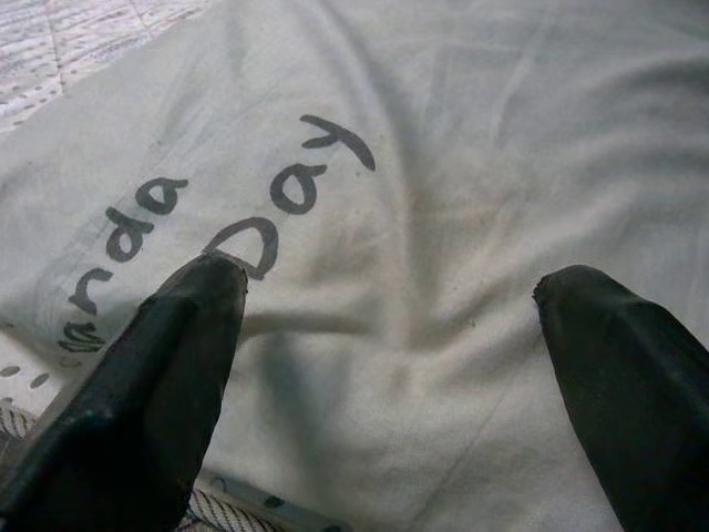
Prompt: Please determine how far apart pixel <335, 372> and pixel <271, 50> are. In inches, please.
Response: It comes to 4.9 in.

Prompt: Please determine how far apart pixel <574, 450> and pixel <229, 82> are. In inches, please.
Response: It comes to 6.2 in.

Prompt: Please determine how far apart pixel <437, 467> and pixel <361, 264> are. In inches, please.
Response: It comes to 2.1 in.

